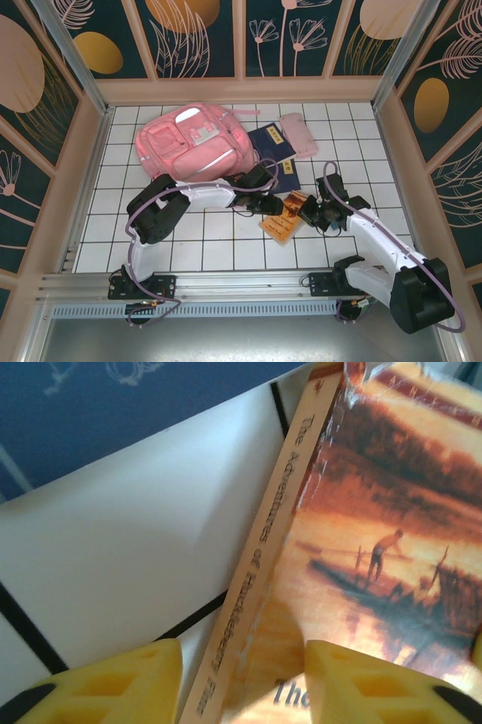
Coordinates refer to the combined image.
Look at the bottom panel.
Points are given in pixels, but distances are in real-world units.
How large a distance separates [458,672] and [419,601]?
4.1cm

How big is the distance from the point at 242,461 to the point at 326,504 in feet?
0.106

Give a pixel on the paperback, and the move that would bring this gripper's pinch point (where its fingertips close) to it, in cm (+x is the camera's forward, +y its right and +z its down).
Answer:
(377,551), offset (-0.1, 4.1, -3.2)

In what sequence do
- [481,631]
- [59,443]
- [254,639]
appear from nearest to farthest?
[59,443] < [254,639] < [481,631]

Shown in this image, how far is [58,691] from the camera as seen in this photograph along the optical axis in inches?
2.46

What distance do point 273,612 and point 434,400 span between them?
0.078 metres

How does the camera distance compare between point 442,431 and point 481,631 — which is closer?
point 442,431

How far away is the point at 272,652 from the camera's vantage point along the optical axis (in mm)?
88

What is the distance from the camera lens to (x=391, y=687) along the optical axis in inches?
2.76

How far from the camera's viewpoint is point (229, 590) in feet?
0.338

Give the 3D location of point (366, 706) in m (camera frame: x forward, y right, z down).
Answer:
(0.058, 0.025, 0.032)

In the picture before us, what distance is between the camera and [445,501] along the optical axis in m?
0.095

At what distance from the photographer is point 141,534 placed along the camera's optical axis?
0.086 metres

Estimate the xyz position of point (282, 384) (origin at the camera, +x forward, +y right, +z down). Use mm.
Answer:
(104, 15, -56)

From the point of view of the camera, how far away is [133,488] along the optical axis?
82mm

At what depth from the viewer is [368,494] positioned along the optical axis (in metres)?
0.088

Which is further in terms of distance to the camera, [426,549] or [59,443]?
[426,549]

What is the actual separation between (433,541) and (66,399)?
111mm
